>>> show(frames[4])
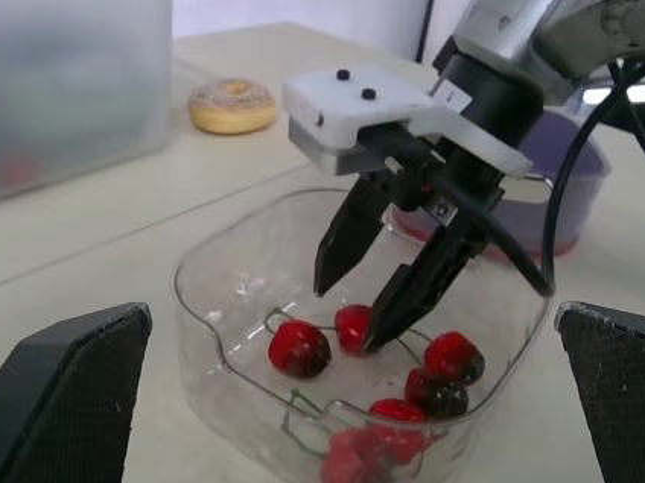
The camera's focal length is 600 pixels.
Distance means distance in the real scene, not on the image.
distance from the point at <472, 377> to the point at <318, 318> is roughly 9.4 cm
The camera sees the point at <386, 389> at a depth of 31.8 cm.
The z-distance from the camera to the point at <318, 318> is 35.4 cm.
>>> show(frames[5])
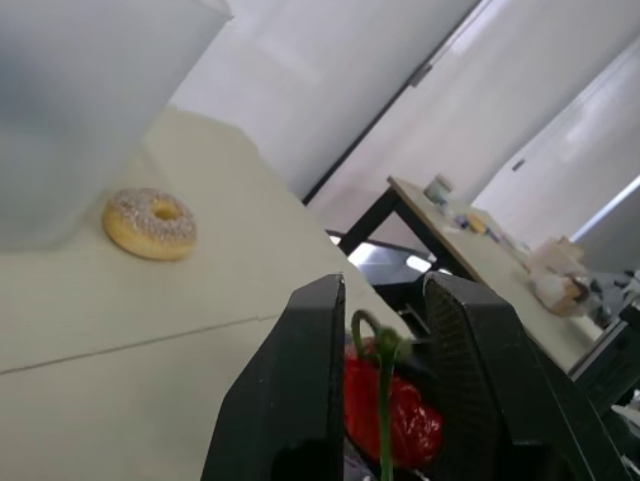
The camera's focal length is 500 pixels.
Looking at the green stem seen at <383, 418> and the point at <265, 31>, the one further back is the point at <265, 31>.
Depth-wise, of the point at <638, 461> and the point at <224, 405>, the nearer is the point at <224, 405>.
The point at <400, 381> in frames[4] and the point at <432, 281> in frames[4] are 6.8 cm apart.
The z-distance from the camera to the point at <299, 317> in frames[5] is 7.7 cm.
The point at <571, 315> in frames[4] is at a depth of 10.0 cm.
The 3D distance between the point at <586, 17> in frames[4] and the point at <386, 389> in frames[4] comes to 19.5 cm.
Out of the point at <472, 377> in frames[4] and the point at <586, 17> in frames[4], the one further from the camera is the point at <472, 377> in frames[4].
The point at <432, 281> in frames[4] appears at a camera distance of 28.8 cm.
